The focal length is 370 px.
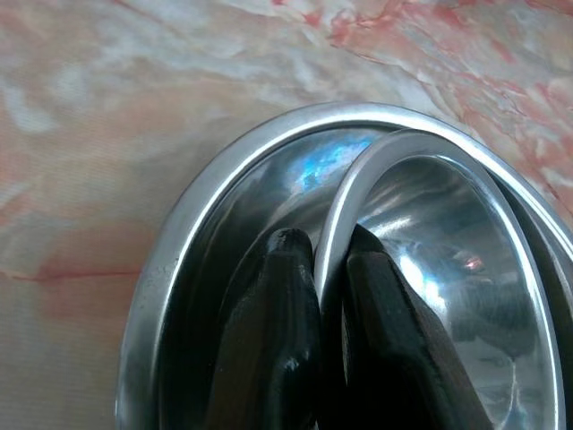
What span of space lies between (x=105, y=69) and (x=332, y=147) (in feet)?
0.34

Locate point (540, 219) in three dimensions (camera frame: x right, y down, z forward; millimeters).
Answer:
(100, 1, 144)

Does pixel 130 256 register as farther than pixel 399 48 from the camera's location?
No

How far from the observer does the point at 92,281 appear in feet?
0.39

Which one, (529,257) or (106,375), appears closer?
(106,375)

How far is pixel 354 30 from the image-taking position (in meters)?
0.23

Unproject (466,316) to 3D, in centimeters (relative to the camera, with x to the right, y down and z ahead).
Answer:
(7.1, 4.0, 14.6)

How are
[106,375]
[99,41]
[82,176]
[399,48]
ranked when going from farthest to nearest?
[399,48] > [99,41] > [82,176] > [106,375]

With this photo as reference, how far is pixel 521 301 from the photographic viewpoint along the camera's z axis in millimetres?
140

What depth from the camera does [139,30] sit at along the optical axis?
169 mm

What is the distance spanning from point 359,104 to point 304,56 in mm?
79

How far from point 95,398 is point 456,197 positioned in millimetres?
139

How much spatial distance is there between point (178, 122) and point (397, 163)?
0.314ft

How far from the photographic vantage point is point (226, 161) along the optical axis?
0.11 m

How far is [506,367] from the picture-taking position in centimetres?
13.5

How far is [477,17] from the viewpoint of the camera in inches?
11.61

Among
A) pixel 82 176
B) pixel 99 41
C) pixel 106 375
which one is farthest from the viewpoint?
pixel 99 41

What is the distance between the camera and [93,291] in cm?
11.8

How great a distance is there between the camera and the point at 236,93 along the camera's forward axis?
6.80 inches

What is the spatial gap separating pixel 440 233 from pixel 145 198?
116 mm

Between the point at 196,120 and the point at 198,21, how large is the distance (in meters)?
0.06

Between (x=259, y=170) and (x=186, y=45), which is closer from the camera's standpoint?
(x=259, y=170)

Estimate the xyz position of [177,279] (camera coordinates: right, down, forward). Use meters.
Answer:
(-0.029, 0.016, 0.096)
